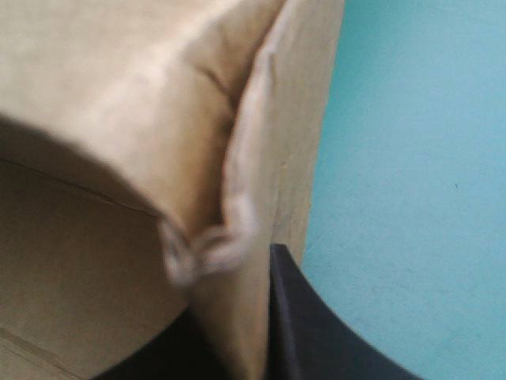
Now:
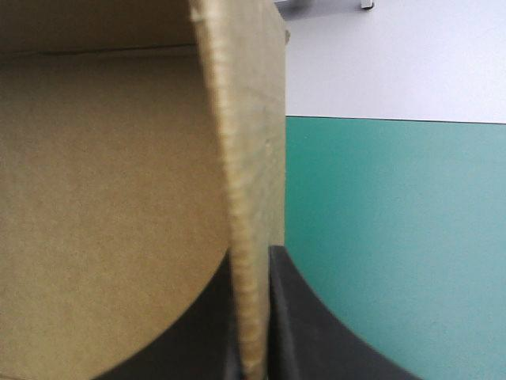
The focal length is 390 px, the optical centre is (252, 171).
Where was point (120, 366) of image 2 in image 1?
on the gripper
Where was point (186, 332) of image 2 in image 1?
on the gripper
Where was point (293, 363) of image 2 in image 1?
on the gripper
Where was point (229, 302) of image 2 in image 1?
on the gripper
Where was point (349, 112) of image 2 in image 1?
out of view
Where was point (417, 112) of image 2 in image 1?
out of view
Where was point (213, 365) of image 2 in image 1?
on the gripper
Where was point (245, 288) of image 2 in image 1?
moved
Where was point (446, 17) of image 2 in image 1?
out of view
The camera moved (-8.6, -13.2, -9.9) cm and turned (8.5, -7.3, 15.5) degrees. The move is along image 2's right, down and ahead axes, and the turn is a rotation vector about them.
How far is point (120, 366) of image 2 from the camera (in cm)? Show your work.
Match in image 1: it moves with the camera, so can't triangulate
Estimated depth: about 6.2 cm
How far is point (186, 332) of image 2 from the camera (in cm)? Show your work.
Match in image 1: it moves with the camera, so can't triangulate
Estimated depth: about 7.3 cm
